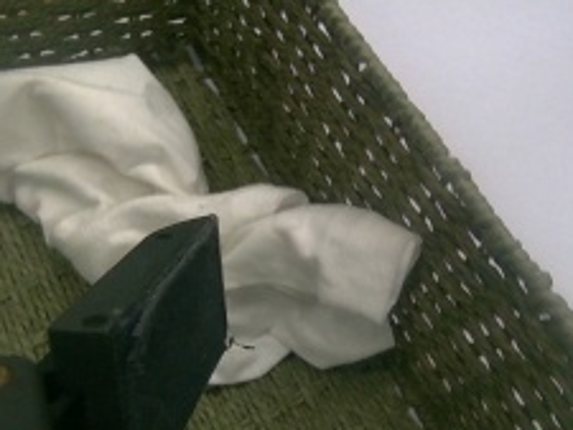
<question>What's the camera's distance to point x=375, y=189? Measure in cm. Answer in JSON.</question>
<answer>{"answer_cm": 20.0}</answer>
<question>In terms of distance to the camera, which is greater: point x=533, y=34 or the white cloth at x=255, y=255? Answer in JSON.</question>
<answer>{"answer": "point x=533, y=34"}</answer>
<question>Is point x=215, y=258 nearer the camera than point x=179, y=202 is? Answer in JSON.</question>
<answer>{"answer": true}</answer>
<question>From where this photo was taken, how far away is point x=286, y=31? Measure in cm. Answer in JSON.</question>
<answer>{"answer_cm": 22.1}</answer>
